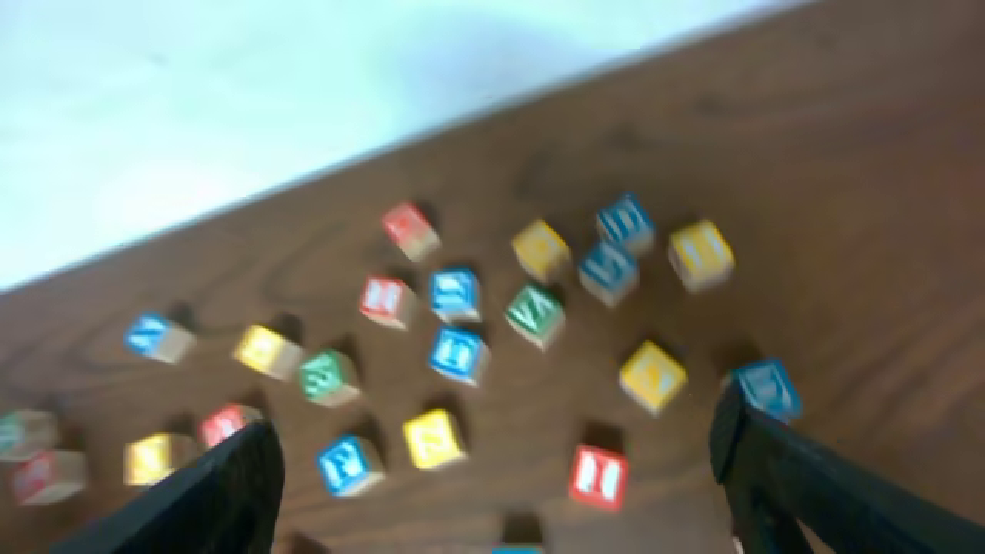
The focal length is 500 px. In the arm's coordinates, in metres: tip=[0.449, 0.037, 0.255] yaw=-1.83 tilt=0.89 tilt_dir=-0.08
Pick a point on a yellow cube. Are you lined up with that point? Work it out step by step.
Yellow cube: pixel (651, 376)
Going straight down, the gripper lands at: (573, 496)
Offset right in the picture ≈ 0.054 m
Offset up in the picture ≈ 0.070 m
Picture right, in the arm's axes = (cos(yaw), sin(yaw)) = (cos(-1.83), sin(-1.83)) = (-0.256, -0.967)
Picture up, in the arm's axes = (-sin(yaw), cos(yaw)) = (0.967, -0.256)
Move = offset right × picture right + offset up × picture up = 0.054 × (-0.256, -0.967) + 0.070 × (0.967, -0.256) = (0.054, -0.070) m
Goal = tip + move = (0.449, 0.037) + (0.054, -0.070) = (0.503, -0.033) m
Distance to move = √(0.054² + (-0.070)²) = 0.088 m
Lined up (within 0.02 m)? 0.088 ≥ 0.02, so no
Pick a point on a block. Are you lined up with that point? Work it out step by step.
Block: pixel (699, 253)
Going straight down, the gripper lands at: (573, 496)
Offset right in the picture ≈ 0.096 m
Offset up in the picture ≈ 0.153 m
Picture right, in the arm's axes = (cos(yaw), sin(yaw)) = (cos(-1.83), sin(-1.83)) = (-0.256, -0.967)
Picture up, in the arm's axes = (-sin(yaw), cos(yaw)) = (0.967, -0.256)
Move = offset right × picture right + offset up × picture up = 0.096 × (-0.256, -0.967) + 0.153 × (0.967, -0.256) = (0.123, -0.132) m
Goal = tip + move = (0.449, 0.037) + (0.123, -0.132) = (0.572, -0.095) m
Distance to move = √(0.123² + (-0.132)²) = 0.180 m
Lined up (within 0.02 m)? 0.180 ≥ 0.02, so no
